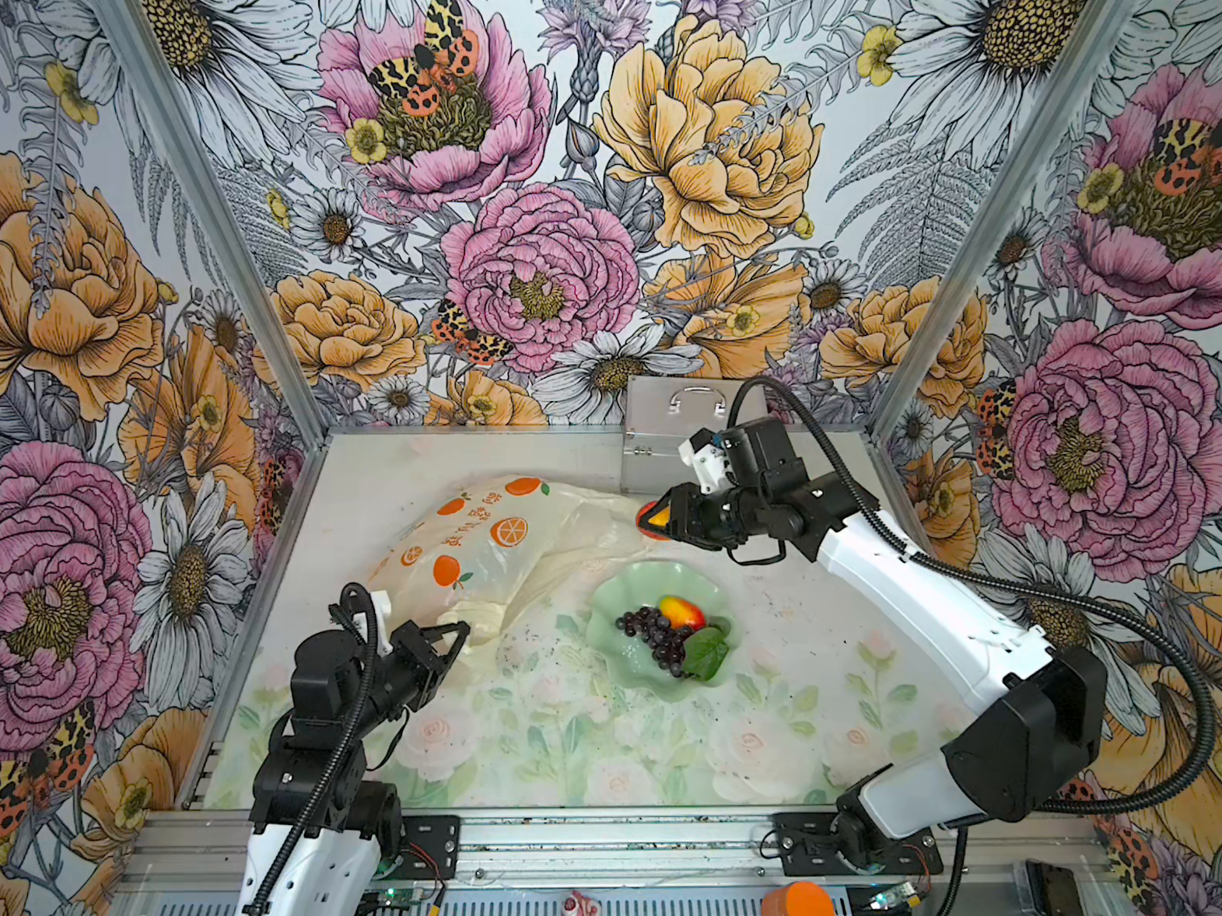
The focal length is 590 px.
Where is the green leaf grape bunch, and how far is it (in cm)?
(695, 652), 84.8 cm
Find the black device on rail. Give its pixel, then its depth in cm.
(1044, 889), 70.5 cm
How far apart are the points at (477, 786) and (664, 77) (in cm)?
100.2
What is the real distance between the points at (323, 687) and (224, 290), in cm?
74.3
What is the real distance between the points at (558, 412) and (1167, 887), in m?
1.109
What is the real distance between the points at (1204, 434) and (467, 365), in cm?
105.3
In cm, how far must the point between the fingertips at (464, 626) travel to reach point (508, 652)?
20.1
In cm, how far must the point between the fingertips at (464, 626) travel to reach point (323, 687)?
23.0
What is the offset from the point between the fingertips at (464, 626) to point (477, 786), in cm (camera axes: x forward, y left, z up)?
5.2, -0.7, -23.0
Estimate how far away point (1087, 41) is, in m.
0.748
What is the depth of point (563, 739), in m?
0.842
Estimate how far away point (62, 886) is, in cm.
64.6
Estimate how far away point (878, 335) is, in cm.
112.3
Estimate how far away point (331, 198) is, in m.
0.922
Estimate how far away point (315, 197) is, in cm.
92.0
